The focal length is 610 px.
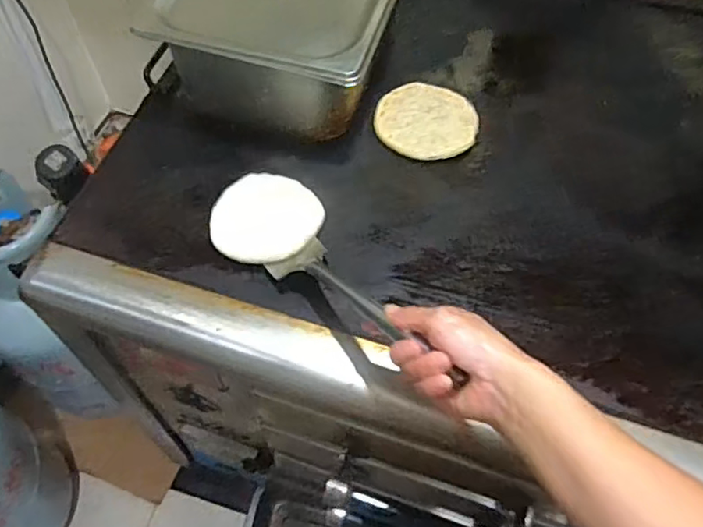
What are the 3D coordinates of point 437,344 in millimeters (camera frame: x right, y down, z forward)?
(61, 57, 452)

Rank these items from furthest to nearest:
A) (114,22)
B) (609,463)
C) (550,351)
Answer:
(114,22)
(550,351)
(609,463)

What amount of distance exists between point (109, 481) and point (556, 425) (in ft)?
4.284

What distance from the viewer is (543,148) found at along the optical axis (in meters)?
0.762

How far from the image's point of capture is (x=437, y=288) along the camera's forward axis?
64.9 cm

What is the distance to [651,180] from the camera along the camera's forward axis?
2.441ft

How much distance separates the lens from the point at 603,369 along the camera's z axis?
23.95 inches

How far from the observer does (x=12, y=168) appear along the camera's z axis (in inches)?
48.24

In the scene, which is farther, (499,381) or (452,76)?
(452,76)

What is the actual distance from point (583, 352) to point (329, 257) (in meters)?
0.268

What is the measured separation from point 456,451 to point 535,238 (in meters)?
0.250

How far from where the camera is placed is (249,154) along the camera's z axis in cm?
71.8

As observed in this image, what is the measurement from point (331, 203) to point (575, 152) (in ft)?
1.025

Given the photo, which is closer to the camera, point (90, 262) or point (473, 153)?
point (90, 262)

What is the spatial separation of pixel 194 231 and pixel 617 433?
461 millimetres

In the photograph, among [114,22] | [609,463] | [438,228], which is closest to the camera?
[609,463]

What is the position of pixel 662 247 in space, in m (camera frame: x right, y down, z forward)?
(0.344, -0.020, 0.703)

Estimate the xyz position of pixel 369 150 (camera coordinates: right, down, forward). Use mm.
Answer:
(21, -139, 732)

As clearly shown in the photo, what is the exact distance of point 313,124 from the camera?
0.702 metres

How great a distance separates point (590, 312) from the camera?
2.103 feet

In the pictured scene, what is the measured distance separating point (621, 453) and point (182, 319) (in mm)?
411

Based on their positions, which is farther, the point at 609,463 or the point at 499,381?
the point at 499,381

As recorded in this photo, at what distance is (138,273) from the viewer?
0.642 metres
